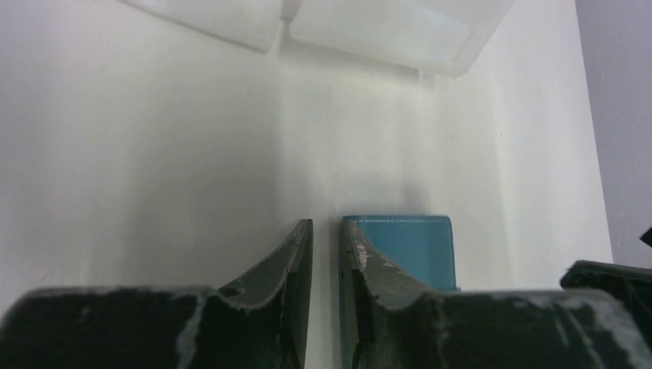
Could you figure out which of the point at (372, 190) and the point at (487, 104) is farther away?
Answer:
the point at (487, 104)
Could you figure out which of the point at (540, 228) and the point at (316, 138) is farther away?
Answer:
the point at (540, 228)
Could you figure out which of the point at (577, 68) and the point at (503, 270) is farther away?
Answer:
the point at (577, 68)
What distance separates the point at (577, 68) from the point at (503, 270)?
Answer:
about 361 mm
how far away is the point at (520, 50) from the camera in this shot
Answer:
about 335 mm
